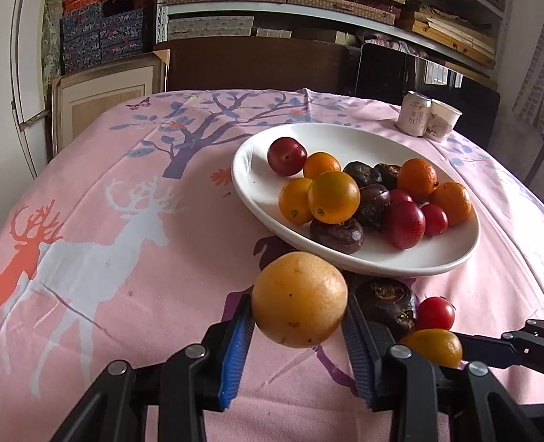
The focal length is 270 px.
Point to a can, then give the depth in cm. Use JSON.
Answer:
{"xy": [415, 114], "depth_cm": 45.8}

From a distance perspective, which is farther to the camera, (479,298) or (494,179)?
(494,179)

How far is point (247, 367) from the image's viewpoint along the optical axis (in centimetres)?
13.5

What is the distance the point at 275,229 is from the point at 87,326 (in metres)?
0.148

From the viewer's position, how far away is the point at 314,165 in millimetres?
247

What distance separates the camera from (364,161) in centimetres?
32.7

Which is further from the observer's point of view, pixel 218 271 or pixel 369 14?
pixel 369 14

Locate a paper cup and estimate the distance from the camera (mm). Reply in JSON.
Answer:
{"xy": [443, 120], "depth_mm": 447}

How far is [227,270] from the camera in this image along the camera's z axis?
18.9 cm

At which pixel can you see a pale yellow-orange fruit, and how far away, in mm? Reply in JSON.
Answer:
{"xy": [299, 299], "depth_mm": 98}

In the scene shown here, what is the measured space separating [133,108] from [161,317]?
0.518 metres

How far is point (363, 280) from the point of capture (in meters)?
0.187

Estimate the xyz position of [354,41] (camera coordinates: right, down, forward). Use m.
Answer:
(0.404, -0.951, 1.110)

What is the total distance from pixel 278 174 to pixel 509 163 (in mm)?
1671

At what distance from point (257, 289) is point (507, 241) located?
32.4 cm

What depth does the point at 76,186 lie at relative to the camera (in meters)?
0.250

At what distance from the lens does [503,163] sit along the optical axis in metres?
1.151

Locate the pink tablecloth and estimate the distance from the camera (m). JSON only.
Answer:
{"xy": [84, 280], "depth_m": 0.164}

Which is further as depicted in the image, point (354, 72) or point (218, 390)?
point (354, 72)

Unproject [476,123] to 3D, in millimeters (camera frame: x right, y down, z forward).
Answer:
(1165, -601, 1131)

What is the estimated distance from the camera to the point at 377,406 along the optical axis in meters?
0.058
